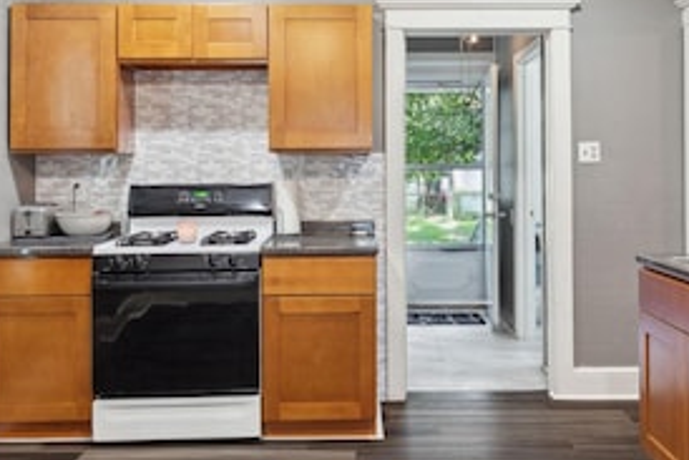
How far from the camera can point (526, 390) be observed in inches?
168

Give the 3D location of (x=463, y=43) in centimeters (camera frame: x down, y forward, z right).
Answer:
(-156, 635, 101)

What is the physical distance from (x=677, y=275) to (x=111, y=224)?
8.92 feet

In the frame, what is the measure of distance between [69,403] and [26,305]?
0.48 meters

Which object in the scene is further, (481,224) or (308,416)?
(481,224)

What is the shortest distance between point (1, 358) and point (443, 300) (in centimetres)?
410

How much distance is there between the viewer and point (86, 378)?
361 cm

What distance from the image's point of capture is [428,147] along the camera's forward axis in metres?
7.11

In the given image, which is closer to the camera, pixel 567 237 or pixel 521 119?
pixel 567 237

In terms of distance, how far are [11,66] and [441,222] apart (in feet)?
13.5

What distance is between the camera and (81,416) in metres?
3.63

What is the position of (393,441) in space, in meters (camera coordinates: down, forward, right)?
(0.95, 3.54, 0.23)

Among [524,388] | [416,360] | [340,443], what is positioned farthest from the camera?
[416,360]

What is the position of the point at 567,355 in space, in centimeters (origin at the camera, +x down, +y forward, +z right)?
(66, 407, 119)

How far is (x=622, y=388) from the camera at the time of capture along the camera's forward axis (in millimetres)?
4054

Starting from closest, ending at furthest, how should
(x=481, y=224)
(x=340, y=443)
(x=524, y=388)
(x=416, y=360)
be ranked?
(x=340, y=443) < (x=524, y=388) < (x=416, y=360) < (x=481, y=224)

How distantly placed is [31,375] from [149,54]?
1572mm

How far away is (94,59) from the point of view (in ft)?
12.6

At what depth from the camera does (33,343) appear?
3608 millimetres

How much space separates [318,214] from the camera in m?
4.13

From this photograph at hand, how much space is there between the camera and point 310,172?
4.12m

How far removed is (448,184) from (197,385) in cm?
402

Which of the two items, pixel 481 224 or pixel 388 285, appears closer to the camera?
pixel 388 285
